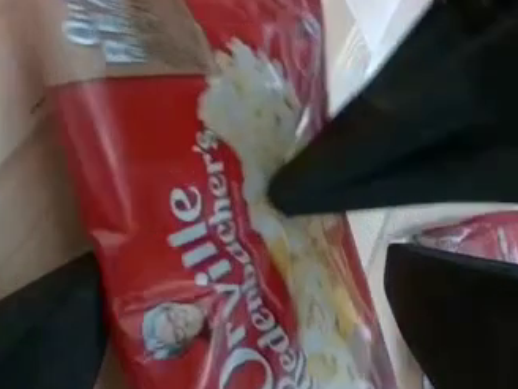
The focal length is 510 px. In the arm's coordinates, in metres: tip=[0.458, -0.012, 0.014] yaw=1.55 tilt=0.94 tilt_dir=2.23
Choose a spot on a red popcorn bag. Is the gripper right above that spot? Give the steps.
Red popcorn bag: at (210, 209)
Where the gripper would land: (236, 272)
Offset right in the image ≈ -0.007 m
Offset up in the image ≈ 0.013 m
Image right, in the arm's axes = (cos(yaw), sin(yaw)) = (cos(1.55), sin(1.55)) = (0.021, 1.000)
Image up, in the arm's axes = (-sin(yaw), cos(yaw)) = (-1.000, 0.021)
Move = offset right × image right + offset up × image up = -0.007 × (0.021, 1.000) + 0.013 × (-1.000, 0.021) = (-0.013, -0.007) m
Goal = tip + move = (0.458, -0.012) + (-0.013, -0.007) = (0.445, -0.019) m
Distance to move = √((-0.013)² + (-0.007)²) = 0.015 m
Lined up (within 0.02 m)? 0.015 < 0.02, so yes
